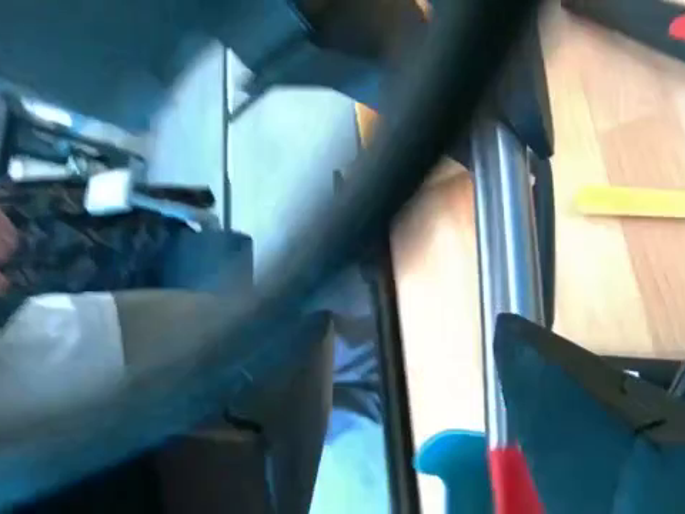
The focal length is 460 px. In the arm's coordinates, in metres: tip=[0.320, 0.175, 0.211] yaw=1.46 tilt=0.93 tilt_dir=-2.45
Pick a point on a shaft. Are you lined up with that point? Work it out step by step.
Shaft: pixel (500, 243)
Spot straight below the gripper: (664, 350)
Gap right in the image ≈ 0.010 m, ignoring height (the point only appears left of the landing spot because of the viewpoint)
Gap up in the image ≈ 0.023 m
Image right, in the arm's axes = (cos(yaw), sin(yaw)) = (cos(1.46), sin(1.46)) = (0.111, 0.994)
Image up, in the arm's axes = (-sin(yaw), cos(yaw)) = (-0.994, 0.111)
Move = gap right * image right + gap up * image up = 0.010 * (0.111, 0.994) + 0.023 * (-0.994, 0.111) = (-0.022, 0.012) m
New position = tip + move = (0.320, 0.175) + (-0.022, 0.012) = (0.298, 0.187) m
Distance to move = sqrt((-0.022)^2 + 0.012^2) = 0.025 m
Lined up (within 0.02 m)? 0.025 >= 0.02, so no
